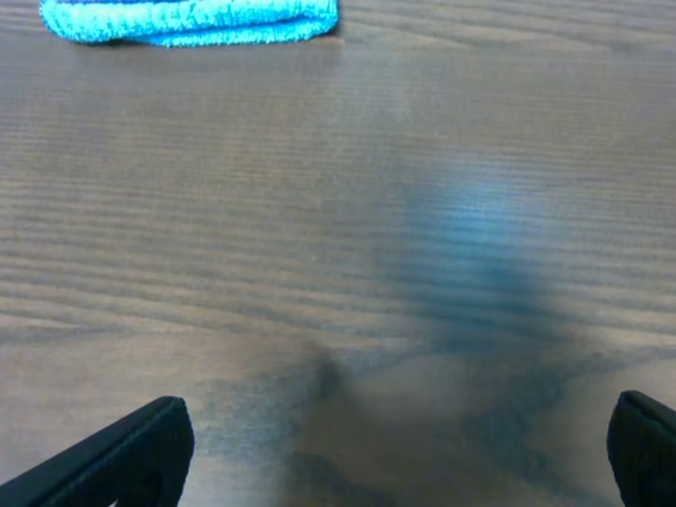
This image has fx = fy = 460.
Question: Does the end effector need a leftward or rightward shift to align with the cloth located at (93,21)?
Options: right | left
Answer: left

Question: Say the depth of the cloth located at (93,21).
Options: 9.8 inches | 4.8 inches
Answer: 9.8 inches

Question: In the hand cam, gripper up or down to aim squarely at the cloth located at (93,21)?
Options: down | up
Answer: up

